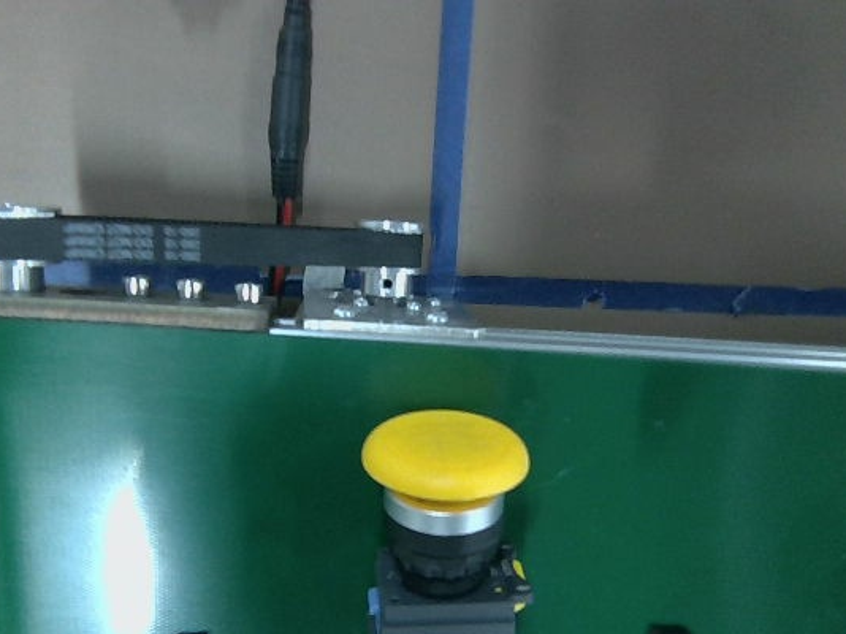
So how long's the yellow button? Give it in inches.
1.7

